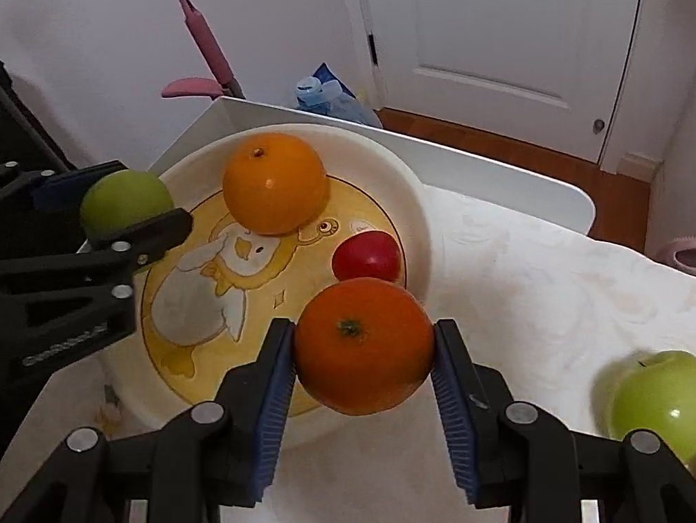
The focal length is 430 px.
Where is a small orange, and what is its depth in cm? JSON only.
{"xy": [275, 182], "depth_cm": 22.2}
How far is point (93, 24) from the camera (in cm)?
54.7
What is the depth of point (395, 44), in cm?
121.6
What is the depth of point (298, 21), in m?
1.006
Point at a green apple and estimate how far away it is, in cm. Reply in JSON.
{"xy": [125, 198], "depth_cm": 17.7}
